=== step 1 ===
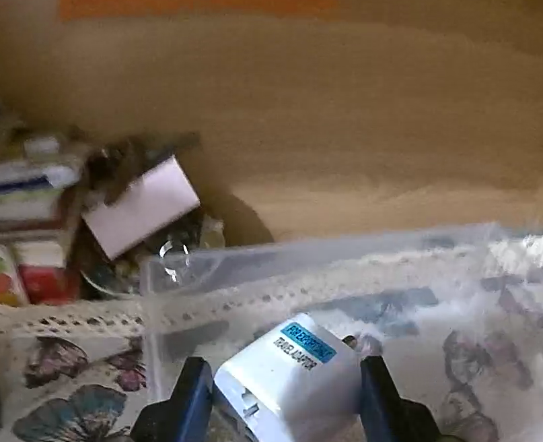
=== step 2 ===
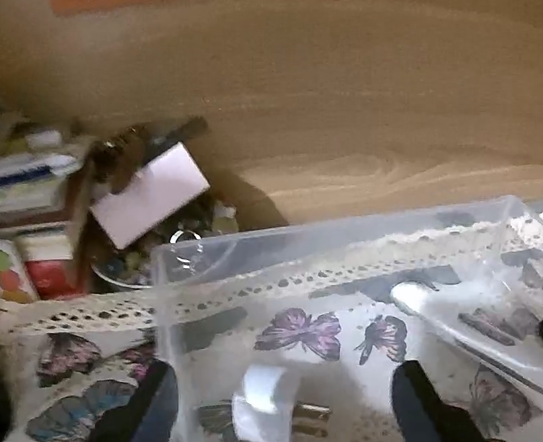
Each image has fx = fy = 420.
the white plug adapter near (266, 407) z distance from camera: 7 inches
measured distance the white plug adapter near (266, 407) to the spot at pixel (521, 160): 16 inches
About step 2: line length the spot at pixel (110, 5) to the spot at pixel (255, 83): 5 inches
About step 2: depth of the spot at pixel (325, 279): 12 inches
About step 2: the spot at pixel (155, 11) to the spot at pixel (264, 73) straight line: 4 inches
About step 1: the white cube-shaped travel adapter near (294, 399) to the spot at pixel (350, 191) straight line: 12 inches
